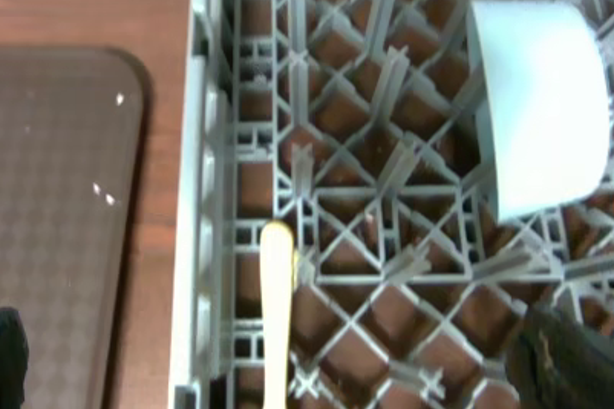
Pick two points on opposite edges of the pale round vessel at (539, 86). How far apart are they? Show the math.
Actual size ≈ 10.0 cm
Endpoints: (532, 0), (550, 209)
Apparent size = √((550 − 532)² + (209 − 0)²) = 210 px
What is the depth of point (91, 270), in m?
0.330
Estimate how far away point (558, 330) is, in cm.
8.0
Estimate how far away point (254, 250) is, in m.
0.309
